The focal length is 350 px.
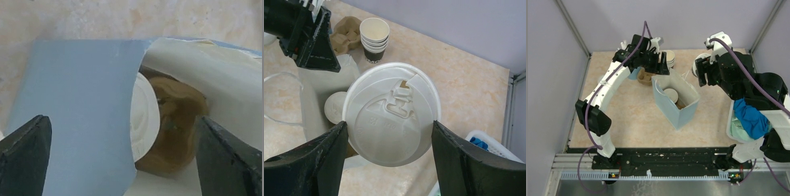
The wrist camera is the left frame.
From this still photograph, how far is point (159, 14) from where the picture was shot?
436 millimetres

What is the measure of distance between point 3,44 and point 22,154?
0.283 m

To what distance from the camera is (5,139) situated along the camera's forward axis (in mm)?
112

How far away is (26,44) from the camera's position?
372mm

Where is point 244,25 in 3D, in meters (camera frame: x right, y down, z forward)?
(0.163, -0.106, 0.497)

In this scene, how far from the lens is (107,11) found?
0.406 meters

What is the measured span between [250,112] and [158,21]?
6.87 inches

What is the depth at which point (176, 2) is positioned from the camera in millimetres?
444

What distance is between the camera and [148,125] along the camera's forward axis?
308 mm

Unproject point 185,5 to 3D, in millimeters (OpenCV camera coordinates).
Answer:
(72, -122, 451)

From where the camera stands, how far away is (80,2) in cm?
39.0

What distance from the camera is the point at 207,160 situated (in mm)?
127

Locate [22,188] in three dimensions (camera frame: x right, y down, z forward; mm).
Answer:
(-34, 28, 108)

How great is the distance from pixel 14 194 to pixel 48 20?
30.5cm

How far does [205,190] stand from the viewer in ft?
0.432
